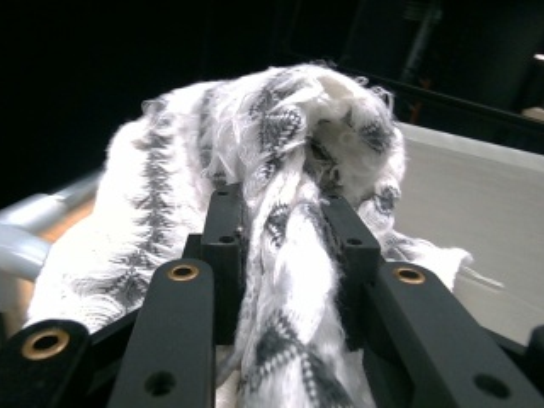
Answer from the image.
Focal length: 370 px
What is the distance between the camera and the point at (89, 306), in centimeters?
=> roughly 8.6 cm
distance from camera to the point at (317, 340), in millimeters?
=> roughly 75 mm
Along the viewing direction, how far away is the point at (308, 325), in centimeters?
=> roughly 7.5 cm
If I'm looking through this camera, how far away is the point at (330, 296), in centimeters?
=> roughly 8.1 cm
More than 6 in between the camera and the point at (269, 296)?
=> no
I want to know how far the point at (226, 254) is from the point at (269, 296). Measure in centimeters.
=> roughly 1.3 cm
